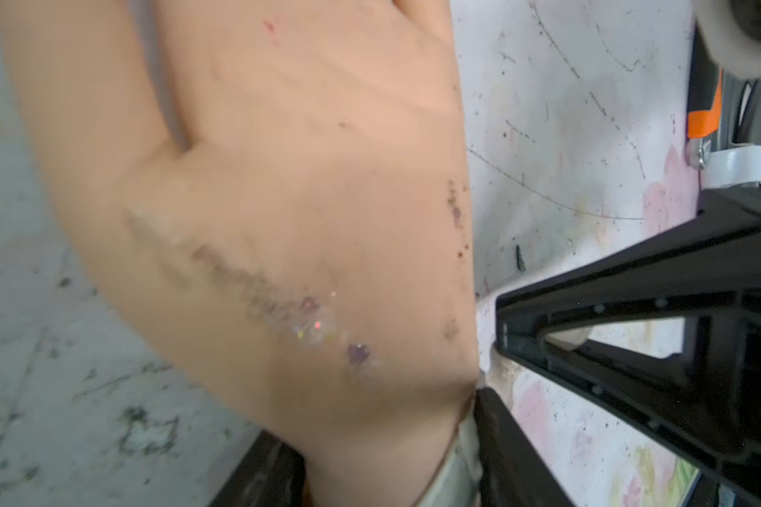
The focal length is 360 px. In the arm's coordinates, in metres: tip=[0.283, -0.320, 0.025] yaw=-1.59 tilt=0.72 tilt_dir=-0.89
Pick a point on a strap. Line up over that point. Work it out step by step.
Strap: pixel (462, 472)
Where the gripper would land: (391, 411)
Gap right in the picture ≈ 0.003 m
Gap up in the picture ≈ -0.003 m
Picture right, in the arm's axes = (cos(yaw), sin(yaw)) = (cos(-1.59), sin(-1.59)) = (-0.019, -1.000)
Picture up, in the arm's axes = (-sin(yaw), cos(yaw)) = (1.000, -0.019)
Move = gap right * picture right + gap up * picture up = 0.003 * (-0.019, -1.000) + (-0.003) * (1.000, -0.019) = (-0.003, -0.003) m
New position = tip + move = (0.283, -0.320) + (-0.003, -0.003) = (0.280, -0.323) m
Distance to move = sqrt((-0.003)^2 + (-0.003)^2) = 0.004 m
Already lined up (within 0.02 m)? 0.004 < 0.02, so yes
